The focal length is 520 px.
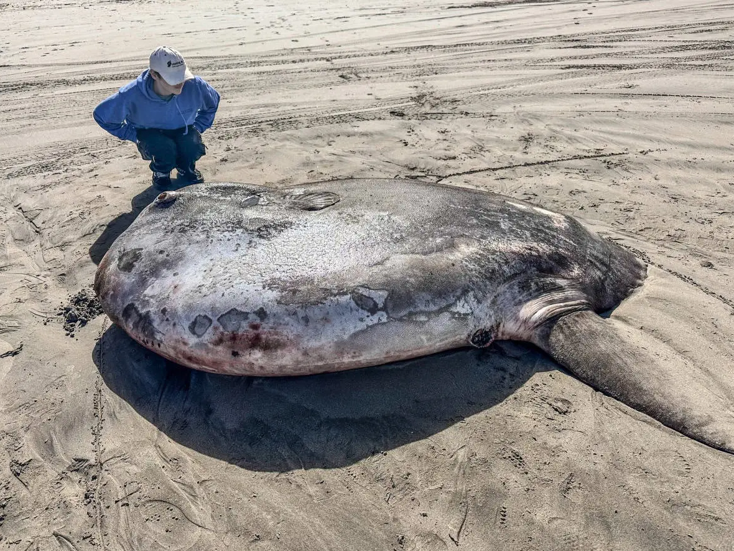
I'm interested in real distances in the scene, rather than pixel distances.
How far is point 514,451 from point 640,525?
0.61 metres

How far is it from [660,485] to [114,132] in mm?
5006

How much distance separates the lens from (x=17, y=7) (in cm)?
1196

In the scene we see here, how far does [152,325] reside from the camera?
9.66ft

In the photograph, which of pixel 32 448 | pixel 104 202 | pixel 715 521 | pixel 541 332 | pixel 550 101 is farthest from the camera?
pixel 550 101

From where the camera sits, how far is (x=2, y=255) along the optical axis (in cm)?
424

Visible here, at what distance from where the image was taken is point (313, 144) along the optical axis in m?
5.98

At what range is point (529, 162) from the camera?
5.53 meters

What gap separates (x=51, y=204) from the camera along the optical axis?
16.3ft

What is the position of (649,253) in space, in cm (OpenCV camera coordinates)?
(224, -18, 415)

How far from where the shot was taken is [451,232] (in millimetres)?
3287

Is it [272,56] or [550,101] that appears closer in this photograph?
[550,101]

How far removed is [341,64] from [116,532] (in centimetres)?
737

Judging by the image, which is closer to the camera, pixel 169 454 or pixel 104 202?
pixel 169 454

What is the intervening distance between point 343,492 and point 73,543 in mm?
1211

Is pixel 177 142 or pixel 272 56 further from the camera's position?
pixel 272 56

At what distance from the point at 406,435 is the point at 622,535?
1060mm

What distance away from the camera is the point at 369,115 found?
21.6ft

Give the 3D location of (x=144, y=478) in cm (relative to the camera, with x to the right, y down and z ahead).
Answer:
(-110, 100, 257)

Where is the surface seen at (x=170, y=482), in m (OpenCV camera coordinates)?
(-0.96, 1.01, 2.55)

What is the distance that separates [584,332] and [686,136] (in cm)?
399

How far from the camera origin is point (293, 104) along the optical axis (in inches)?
271

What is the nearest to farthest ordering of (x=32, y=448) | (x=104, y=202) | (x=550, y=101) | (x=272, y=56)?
1. (x=32, y=448)
2. (x=104, y=202)
3. (x=550, y=101)
4. (x=272, y=56)
